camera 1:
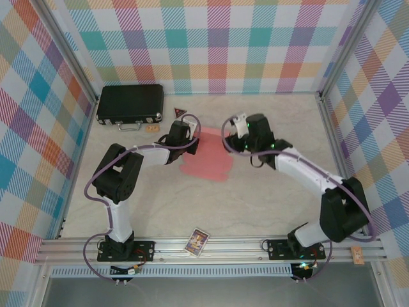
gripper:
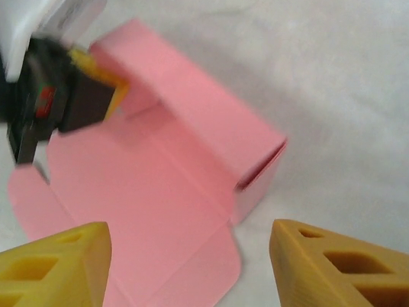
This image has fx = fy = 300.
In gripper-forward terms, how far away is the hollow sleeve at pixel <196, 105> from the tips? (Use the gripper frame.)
10.6 cm
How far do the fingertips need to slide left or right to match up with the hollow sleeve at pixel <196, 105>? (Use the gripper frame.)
Right: 0.5 cm
